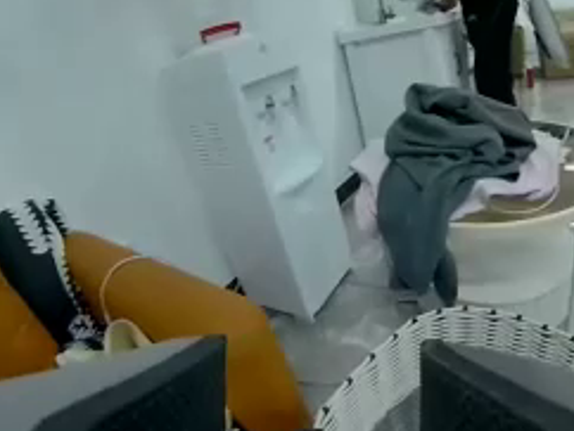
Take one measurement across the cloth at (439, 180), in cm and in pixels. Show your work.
True span ≈ 36.3 cm
Edge pixels: (395, 270), (481, 98)
Span in the image = √((481 - 395)² + (270 - 98)²) = 192 px
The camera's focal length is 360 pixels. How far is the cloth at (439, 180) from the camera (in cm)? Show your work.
Distance from the camera = focal length · true span / span in the image = 360 · 36.3 / 192 = 68.1 cm
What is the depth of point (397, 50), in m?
1.61
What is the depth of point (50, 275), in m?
0.64
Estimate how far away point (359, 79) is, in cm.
177.1
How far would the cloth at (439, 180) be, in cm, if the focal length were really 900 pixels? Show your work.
Distance from the camera = focal length · true span / span in the image = 900 · 36.3 / 192 = 170.2 cm
